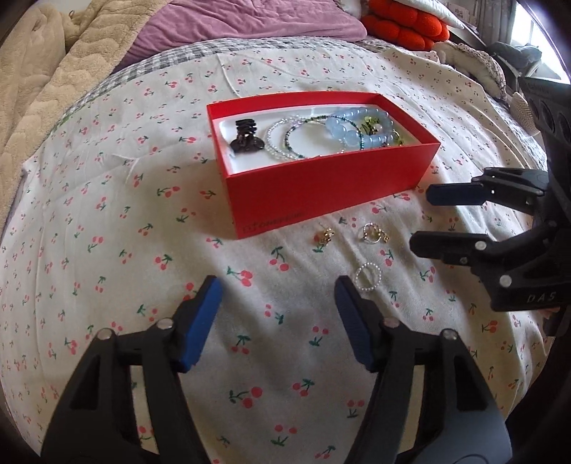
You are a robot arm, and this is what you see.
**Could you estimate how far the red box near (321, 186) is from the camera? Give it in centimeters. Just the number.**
13.4

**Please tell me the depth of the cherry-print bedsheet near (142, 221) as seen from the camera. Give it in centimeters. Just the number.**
14.5

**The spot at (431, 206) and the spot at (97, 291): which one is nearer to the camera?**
spot at (97, 291)

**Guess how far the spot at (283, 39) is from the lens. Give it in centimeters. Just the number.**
36.7

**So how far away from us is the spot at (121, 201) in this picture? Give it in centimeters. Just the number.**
15.7

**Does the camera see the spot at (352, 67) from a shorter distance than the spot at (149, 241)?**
No.

